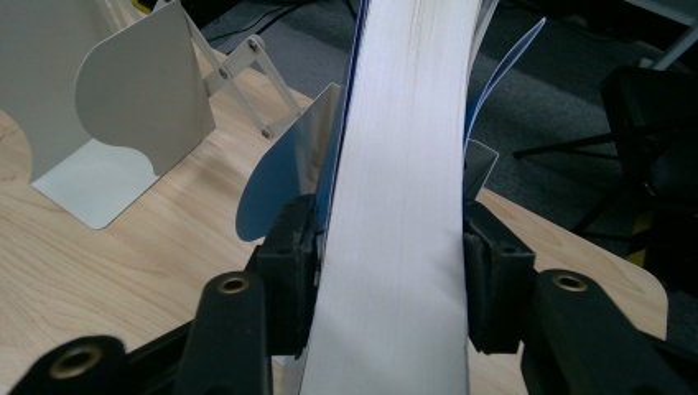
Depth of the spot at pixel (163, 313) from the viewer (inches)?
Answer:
I'd estimate 11.3 inches.
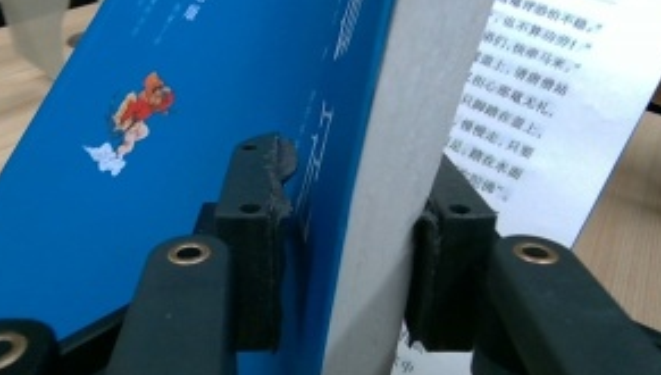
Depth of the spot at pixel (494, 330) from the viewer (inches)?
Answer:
I'd estimate 3.0 inches.
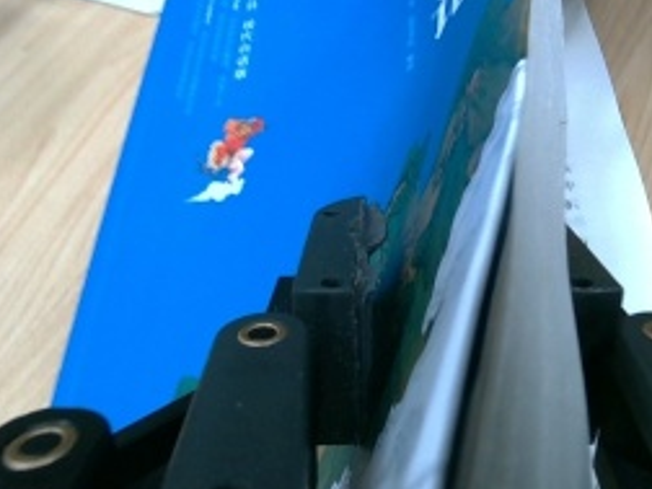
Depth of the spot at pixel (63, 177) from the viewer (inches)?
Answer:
I'd estimate 10.0 inches.
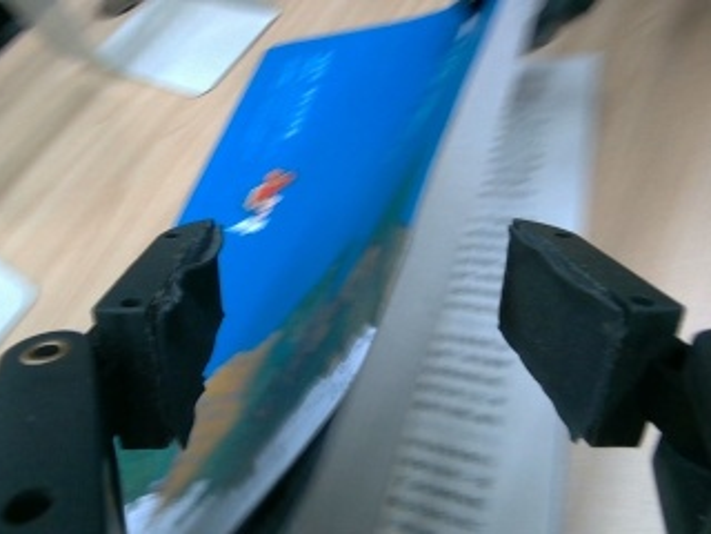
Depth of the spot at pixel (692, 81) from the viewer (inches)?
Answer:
I'd estimate 9.1 inches.
